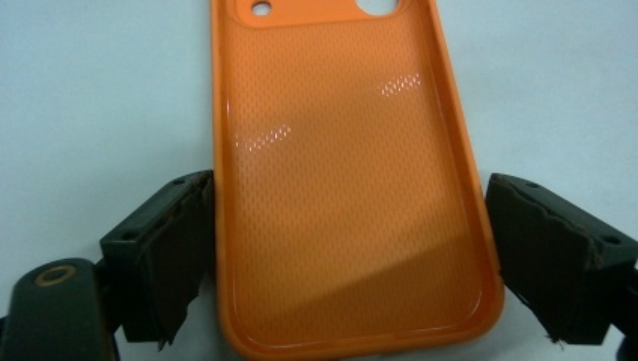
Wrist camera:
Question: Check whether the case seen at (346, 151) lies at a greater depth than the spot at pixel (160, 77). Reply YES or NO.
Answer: NO

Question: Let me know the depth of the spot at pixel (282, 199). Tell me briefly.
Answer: It's 9.1 cm away.

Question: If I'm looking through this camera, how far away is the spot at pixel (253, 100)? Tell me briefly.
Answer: I'd say 9.9 cm.

